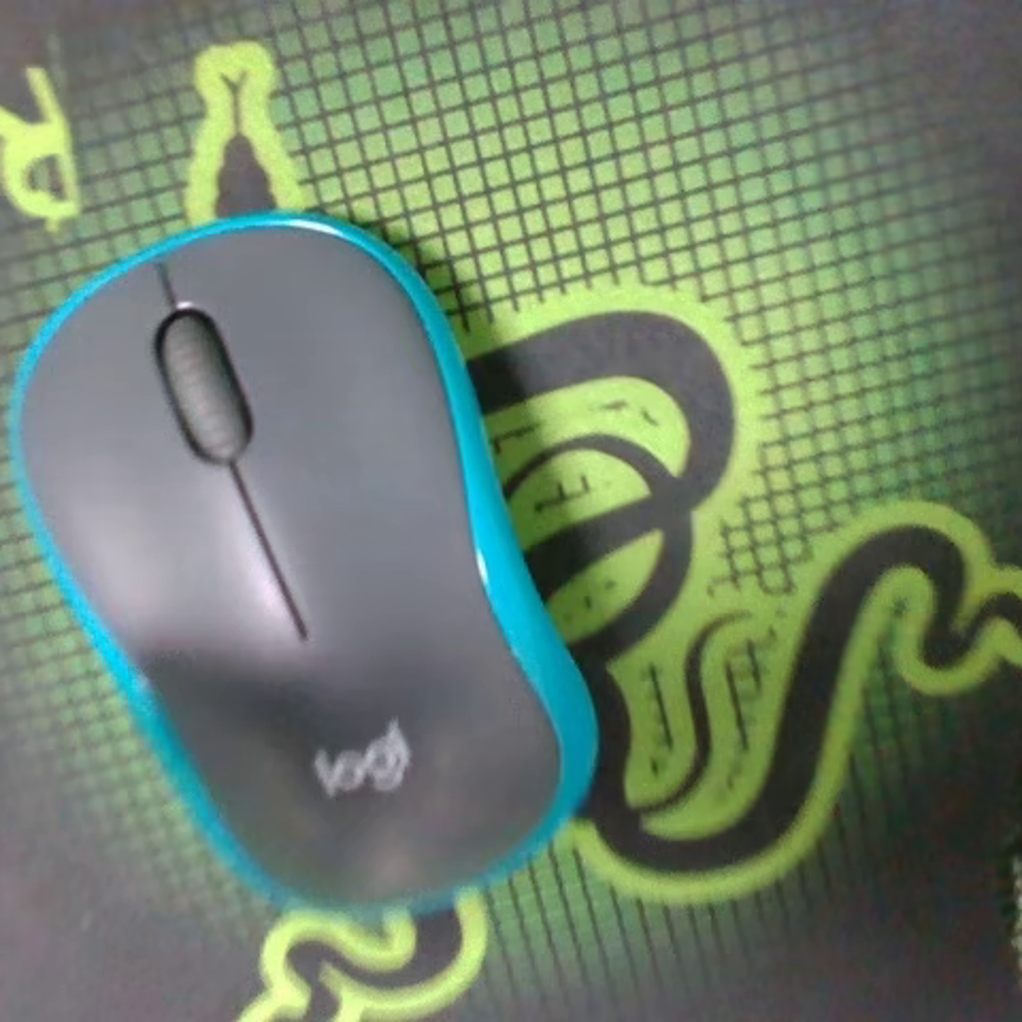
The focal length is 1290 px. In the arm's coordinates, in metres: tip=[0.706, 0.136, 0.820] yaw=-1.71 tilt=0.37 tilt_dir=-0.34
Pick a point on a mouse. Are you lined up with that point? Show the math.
Mouse: pixel (297, 578)
Spot straight below the gripper: (425, 777)
Offset right in the image ≈ -0.014 m
Offset up in the image ≈ 0.023 m
Image right, in the arm's axes = (cos(yaw), sin(yaw)) = (cos(-1.71), sin(-1.71)) = (-0.139, -0.990)
Image up, in the arm's axes = (-sin(yaw), cos(yaw)) = (0.990, -0.139)
Move = offset right × image right + offset up × image up = -0.014 × (-0.139, -0.990) + 0.023 × (0.990, -0.139) = (0.025, 0.011) m
Goal = tip + move = (0.706, 0.136) + (0.025, 0.011) = (0.731, 0.147) m
Distance to move = √(0.025² + 0.011²) = 0.027 m
Lined up (within 0.02 m)? 0.027 ≥ 0.02, so no
